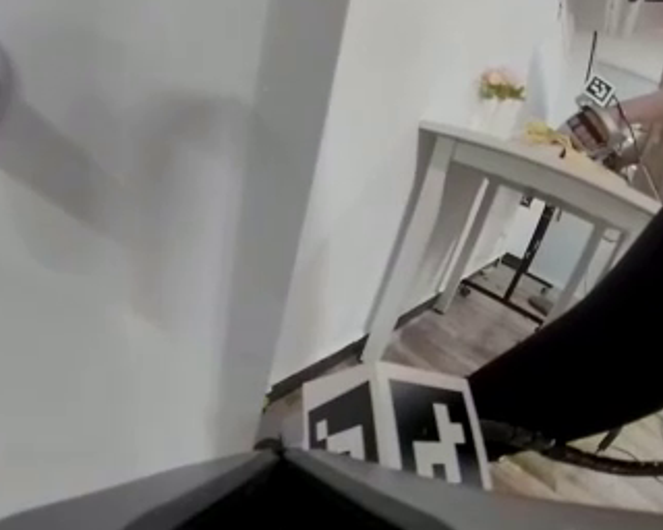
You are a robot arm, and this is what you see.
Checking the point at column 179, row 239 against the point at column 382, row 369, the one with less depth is the point at column 179, row 239.
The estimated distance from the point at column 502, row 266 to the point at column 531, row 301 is 0.78 metres.
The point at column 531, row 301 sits 2.22 metres from the camera.
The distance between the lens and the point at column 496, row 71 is 0.94 metres.
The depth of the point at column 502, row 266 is 2.94 metres.
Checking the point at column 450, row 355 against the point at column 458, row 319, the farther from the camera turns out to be the point at column 458, row 319.
